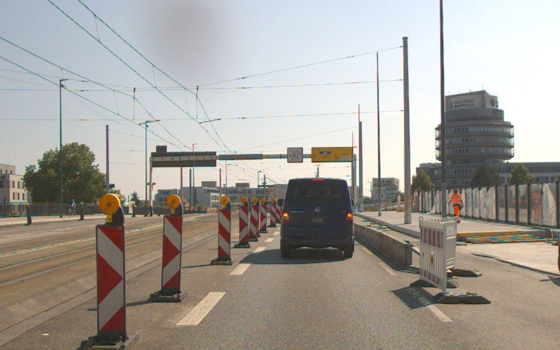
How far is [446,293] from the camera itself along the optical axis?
38.0 ft

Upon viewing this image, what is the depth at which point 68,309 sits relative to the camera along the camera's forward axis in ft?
34.8

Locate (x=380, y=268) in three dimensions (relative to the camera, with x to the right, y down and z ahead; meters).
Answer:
(2.19, 1.94, 16.95)

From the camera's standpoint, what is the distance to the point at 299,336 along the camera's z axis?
28.1ft

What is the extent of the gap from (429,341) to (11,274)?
867 cm

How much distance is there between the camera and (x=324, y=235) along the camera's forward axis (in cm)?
1896

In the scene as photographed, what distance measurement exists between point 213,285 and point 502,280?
5461 mm

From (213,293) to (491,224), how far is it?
26117 millimetres

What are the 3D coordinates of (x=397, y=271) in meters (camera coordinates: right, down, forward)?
(2.48, 1.93, 16.34)

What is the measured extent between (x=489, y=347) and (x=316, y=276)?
288 inches

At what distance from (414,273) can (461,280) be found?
137cm

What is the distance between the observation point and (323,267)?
56.7 ft

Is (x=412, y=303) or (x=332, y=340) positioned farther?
(x=412, y=303)

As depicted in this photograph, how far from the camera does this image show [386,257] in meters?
20.0

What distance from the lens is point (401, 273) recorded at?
52.1 feet

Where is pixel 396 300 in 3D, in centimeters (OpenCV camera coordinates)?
(174, 179, 1163)

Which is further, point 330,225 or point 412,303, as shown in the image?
point 330,225

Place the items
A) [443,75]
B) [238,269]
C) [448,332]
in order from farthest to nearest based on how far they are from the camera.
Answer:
1. [443,75]
2. [238,269]
3. [448,332]

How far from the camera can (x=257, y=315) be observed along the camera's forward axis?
10159mm

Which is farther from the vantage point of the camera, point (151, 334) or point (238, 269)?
point (238, 269)

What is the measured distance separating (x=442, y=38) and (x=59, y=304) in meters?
23.7

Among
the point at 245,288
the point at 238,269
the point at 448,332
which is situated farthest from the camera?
the point at 238,269

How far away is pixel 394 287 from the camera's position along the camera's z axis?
13.4 m
